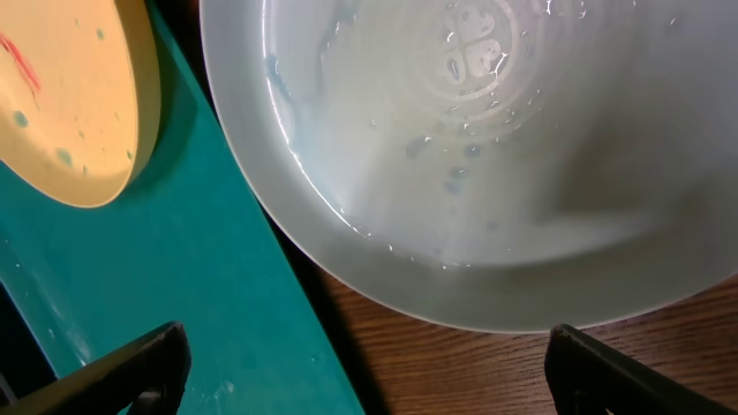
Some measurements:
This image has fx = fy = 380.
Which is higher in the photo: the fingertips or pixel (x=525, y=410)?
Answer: the fingertips
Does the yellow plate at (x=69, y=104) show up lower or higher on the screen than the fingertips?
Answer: higher
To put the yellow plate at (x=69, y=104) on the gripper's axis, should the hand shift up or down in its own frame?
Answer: up
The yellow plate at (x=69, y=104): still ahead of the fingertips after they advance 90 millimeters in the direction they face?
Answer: yep
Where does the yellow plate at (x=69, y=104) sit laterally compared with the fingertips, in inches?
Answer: left by 6.6 inches
